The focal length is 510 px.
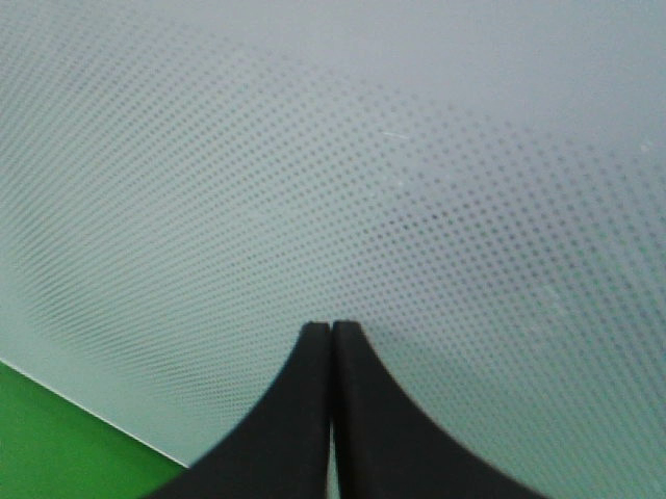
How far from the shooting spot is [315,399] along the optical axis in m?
0.08

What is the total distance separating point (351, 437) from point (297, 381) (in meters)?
0.02

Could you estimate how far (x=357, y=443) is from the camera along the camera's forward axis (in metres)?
0.07

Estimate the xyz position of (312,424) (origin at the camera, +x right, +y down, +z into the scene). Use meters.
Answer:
(-0.003, 0.029, 0.077)

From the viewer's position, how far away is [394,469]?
6.4 cm

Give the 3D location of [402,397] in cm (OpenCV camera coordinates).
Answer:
(1.2, 2.8, 8.5)

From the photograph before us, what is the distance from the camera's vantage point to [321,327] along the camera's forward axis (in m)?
0.11

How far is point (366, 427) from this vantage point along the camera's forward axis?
0.246 feet

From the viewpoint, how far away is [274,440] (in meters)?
0.07

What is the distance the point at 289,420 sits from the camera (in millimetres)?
77

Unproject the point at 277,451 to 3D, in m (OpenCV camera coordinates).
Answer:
(-0.007, 0.030, 0.069)

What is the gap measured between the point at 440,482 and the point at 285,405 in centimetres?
2.9

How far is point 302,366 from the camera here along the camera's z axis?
9.4 centimetres

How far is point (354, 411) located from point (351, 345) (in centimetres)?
2.3

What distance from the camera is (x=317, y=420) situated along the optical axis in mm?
78
